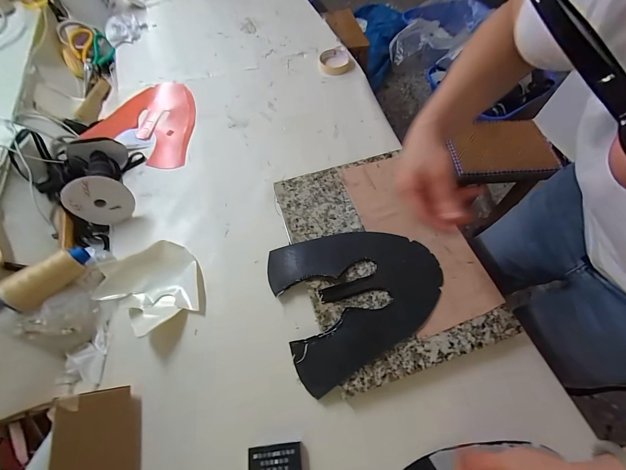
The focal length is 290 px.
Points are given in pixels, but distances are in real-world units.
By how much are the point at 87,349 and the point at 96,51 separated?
2.679ft

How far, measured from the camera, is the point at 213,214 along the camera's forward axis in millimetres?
549

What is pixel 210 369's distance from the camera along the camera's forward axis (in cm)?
42.8

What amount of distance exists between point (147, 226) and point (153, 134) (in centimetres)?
23.4

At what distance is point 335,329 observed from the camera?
410mm

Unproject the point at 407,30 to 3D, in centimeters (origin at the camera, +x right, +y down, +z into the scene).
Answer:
(60.7, -131.0, 183.2)

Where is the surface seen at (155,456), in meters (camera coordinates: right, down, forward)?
(-0.211, 0.295, 0.380)

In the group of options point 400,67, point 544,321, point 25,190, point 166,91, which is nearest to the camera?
point 544,321

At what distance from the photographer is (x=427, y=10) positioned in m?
2.07

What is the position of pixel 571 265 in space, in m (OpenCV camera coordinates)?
(0.409, 0.048, 0.451)

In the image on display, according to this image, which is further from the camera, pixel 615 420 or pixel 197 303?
pixel 615 420

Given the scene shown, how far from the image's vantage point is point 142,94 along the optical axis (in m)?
0.69

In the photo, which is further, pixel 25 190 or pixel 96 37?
pixel 96 37

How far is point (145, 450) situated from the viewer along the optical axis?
1.257 ft

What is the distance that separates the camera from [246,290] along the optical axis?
0.47m

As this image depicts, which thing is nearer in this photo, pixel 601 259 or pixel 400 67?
pixel 601 259

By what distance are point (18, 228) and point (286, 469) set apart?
0.56 m

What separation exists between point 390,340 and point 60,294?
0.51 metres

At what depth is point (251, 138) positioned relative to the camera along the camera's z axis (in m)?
0.64

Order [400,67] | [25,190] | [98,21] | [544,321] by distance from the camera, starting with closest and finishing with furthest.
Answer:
[544,321], [25,190], [98,21], [400,67]

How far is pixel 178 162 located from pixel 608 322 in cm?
78.2

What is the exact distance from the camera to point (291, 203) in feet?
1.72

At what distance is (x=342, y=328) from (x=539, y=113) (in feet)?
5.57
